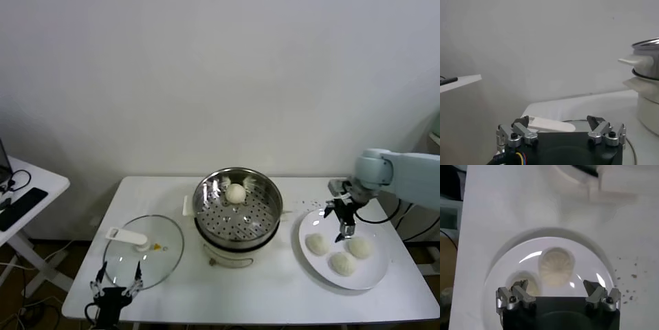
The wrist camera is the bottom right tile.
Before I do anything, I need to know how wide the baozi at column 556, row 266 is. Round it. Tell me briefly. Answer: About 3 in, judging by the image.
